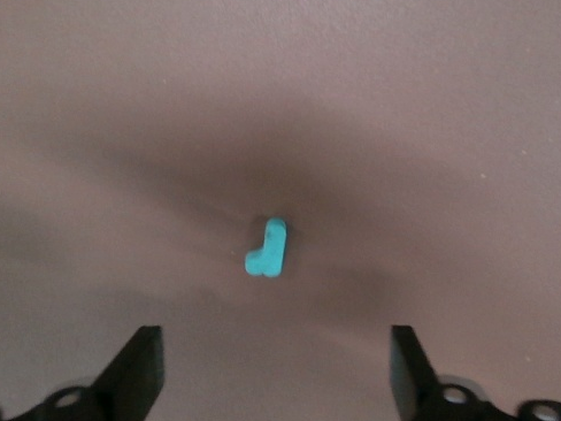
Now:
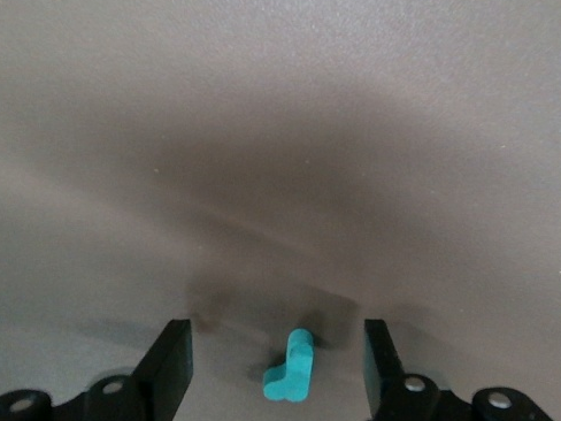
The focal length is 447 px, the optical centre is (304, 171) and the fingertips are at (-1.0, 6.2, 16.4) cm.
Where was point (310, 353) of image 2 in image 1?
[284, 236]
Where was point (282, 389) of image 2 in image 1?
[260, 265]
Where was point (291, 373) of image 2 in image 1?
[267, 251]
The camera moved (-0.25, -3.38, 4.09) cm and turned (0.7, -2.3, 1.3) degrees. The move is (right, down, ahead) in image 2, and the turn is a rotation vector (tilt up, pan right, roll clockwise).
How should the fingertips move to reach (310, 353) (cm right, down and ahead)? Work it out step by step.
Match in image 1: (284, 236)
Lens distortion: small
Without the rotation = (284, 236) rotated by (-0.7, 2.3, -1.3) degrees = (303, 242)
Parallax in y = 242 - 353 = -111 px
Pixels from centre = 242 - 171 = 71 px
Depth = (focal length × move down - pixels from centre × move ahead) / parallax = (447 × (-3.38) - 71 × 4.09) / (-111) = (-1510.86 - 290.39) / (-111) = -1801.25 / (-111) = 16.2 cm
Right of the camera = (x - centre x) × depth / focal length = (310 - 304) × 16.2 / 447 = 0.2 cm
Down from the camera = (y - centre y) × depth / focal length = (353 - 171) × 16.2 / 447 = 6.6 cm
Offset = (right, down, depth) - fingertips = (0.2, 6.6, 16.2) - (-1.0, 6.2, 16.4) = (1.2, 0.4, -0.2) cm
If I closed now, would that point be between the fingertips? yes
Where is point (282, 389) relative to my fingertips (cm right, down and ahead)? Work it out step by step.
Match in image 1: (260, 265)
Lens distortion: small
Without the rotation = (260, 265) rotated by (-0.7, 2.3, -1.3) degrees = (280, 271)
Parallax in y = 271 - 389 = -118 px
Pixels from centre = 271 - 171 = 100 px
Depth = (focal length × move down - pixels from centre × move ahead) / parallax = (447 × (-3.38) - 100 × 4.09) / (-118) = (-1510.86 - 409) / (-118) = -1919.86 / (-118) = 16.3 cm
Right of the camera = (x - centre x) × depth / focal length = (282 - 304) × 16.3 / 447 = -0.8 cm
Down from the camera = (y - centre y) × depth / focal length = (389 - 171) × 16.3 / 447 = 7.9 cm
Offset = (right, down, depth) - fingertips = (-0.8, 7.9, 16.3) - (-1.0, 6.2, 16.4) = (0.2, 1.7, -0.1) cm
If I closed now, would that point be between the fingertips? maybe
